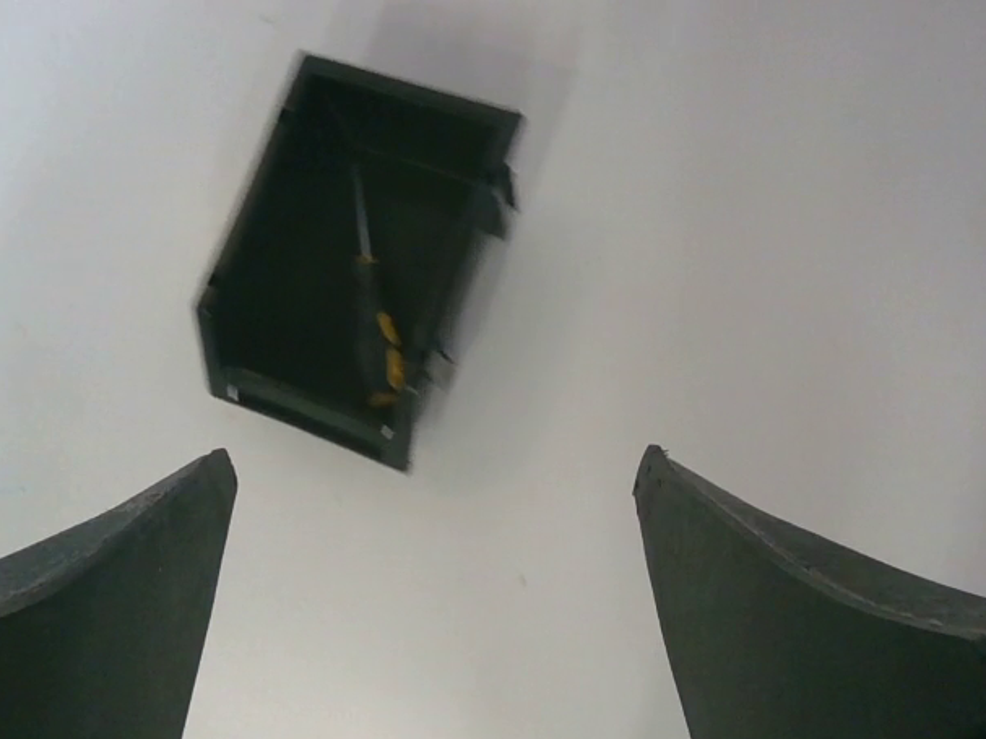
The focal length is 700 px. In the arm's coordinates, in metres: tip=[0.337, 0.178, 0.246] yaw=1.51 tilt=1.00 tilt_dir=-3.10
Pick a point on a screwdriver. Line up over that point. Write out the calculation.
Screwdriver: at (377, 337)
Going straight down, the gripper lands at: (508, 465)
Error right in the image ≈ -0.071 m
Error up in the image ≈ 0.072 m
Image right, in the arm's axes = (cos(yaw), sin(yaw)) = (cos(1.51), sin(1.51)) = (0.061, 0.998)
Image up, in the arm's axes = (-sin(yaw), cos(yaw)) = (-0.998, 0.061)
Move = error right × image right + error up × image up = -0.071 × (0.061, 0.998) + 0.072 × (-0.998, 0.061) = (-0.076, -0.066) m
Goal = tip + move = (0.337, 0.178) + (-0.076, -0.066) = (0.261, 0.112) m
Length of the move = √((-0.076)² + (-0.066)²) = 0.101 m
Lined up before the move (within 0.02 m)? 0.101 ≥ 0.02, so no
